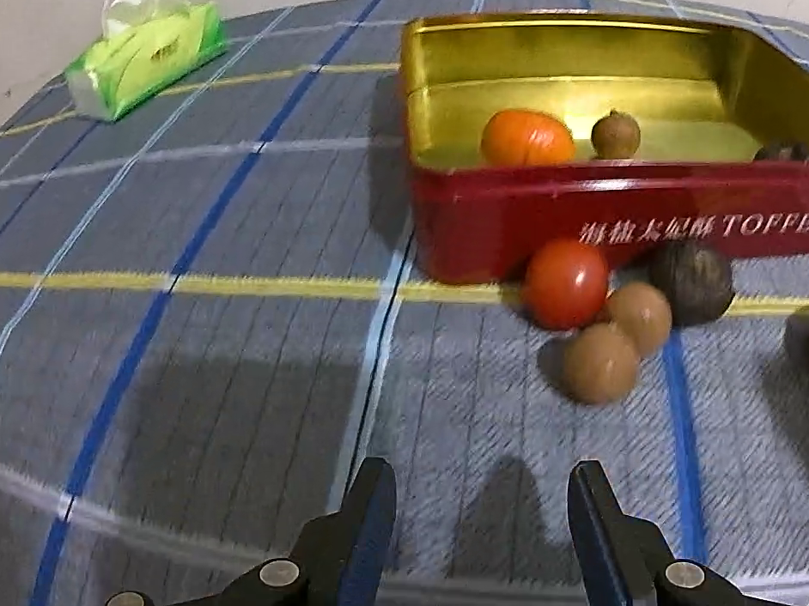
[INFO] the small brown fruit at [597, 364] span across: 2.3 cm
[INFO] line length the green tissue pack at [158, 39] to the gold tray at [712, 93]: 43.3 cm
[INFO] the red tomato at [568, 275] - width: 2.9 cm
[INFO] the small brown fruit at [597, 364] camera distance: 15.6 cm
